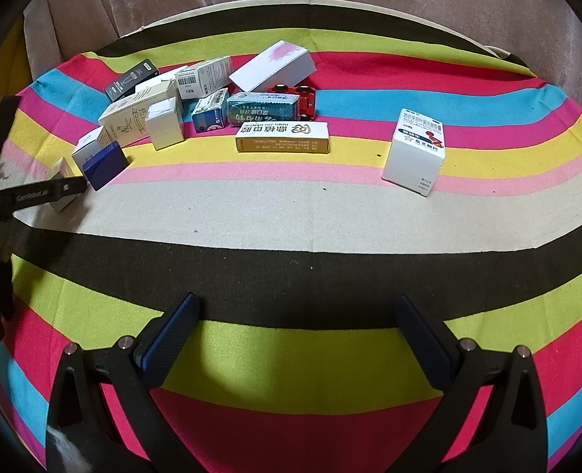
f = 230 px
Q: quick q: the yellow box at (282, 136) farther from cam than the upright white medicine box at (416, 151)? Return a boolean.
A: true
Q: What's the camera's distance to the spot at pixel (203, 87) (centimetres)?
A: approx. 21.5 cm
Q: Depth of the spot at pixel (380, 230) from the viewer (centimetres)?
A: approx. 14.2 cm
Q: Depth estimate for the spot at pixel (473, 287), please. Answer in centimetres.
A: approx. 11.4 cm
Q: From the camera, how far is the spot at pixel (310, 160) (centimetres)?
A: approx. 18.3 cm
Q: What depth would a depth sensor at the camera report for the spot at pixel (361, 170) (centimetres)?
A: approx. 17.5 cm
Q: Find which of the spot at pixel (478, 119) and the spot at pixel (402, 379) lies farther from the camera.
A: the spot at pixel (478, 119)
